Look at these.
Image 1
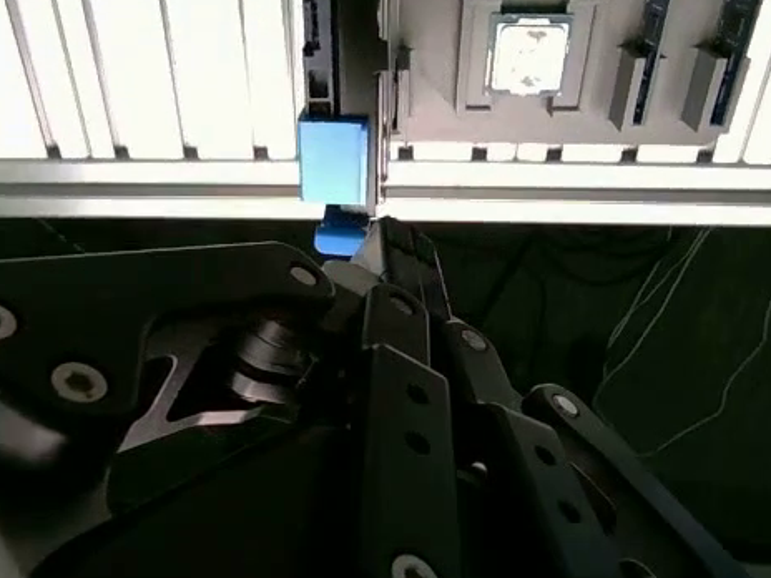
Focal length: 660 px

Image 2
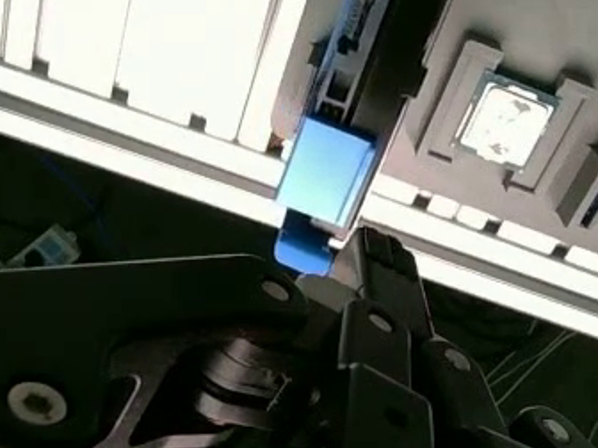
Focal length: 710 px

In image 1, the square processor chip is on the right.
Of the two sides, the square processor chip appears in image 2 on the right.
